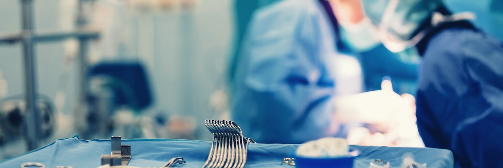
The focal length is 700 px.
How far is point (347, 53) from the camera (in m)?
2.367
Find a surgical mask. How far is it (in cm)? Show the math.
Location: (359, 35)
Endpoints: (340, 30), (379, 41)
Size in pixels = sqrt((379 - 340)**2 + (41 - 30)**2) = 41 px
True size ~ 13.0 cm
Depth = focal length * true size / size in pixels = 700 * 13.0 / 41 = 222.0 cm
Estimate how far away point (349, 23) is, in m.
2.328
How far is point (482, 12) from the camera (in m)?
1.967
